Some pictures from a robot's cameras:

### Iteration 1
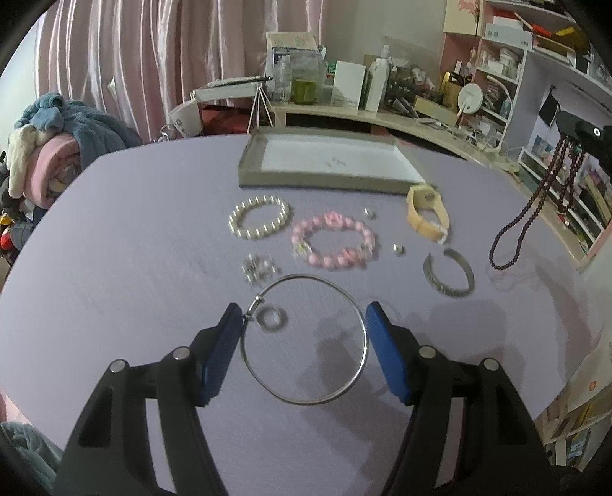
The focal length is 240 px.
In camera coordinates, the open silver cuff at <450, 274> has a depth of 22.6 cm.
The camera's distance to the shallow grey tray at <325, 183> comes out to 30.5 cm.
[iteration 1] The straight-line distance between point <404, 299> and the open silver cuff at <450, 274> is 7.5 cm.

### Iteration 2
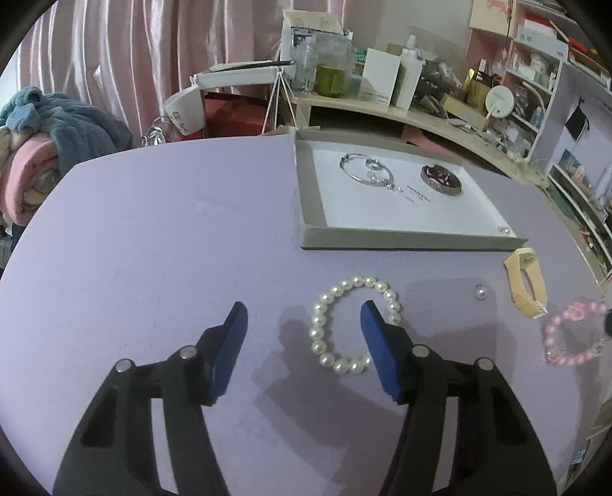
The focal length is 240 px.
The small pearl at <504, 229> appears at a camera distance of 23.9 cm.
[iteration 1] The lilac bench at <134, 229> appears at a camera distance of 23.7 cm.
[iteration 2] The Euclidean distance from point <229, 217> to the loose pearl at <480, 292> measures 24.6 cm.
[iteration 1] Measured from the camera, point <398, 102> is 82.1 cm away.
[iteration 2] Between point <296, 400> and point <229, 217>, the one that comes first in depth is point <296, 400>.
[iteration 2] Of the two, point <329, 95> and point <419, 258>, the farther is point <329, 95>.
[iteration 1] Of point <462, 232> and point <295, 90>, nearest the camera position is point <462, 232>.
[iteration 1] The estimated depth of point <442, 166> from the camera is 44.0 cm.
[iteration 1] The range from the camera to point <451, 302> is 20.1 cm.
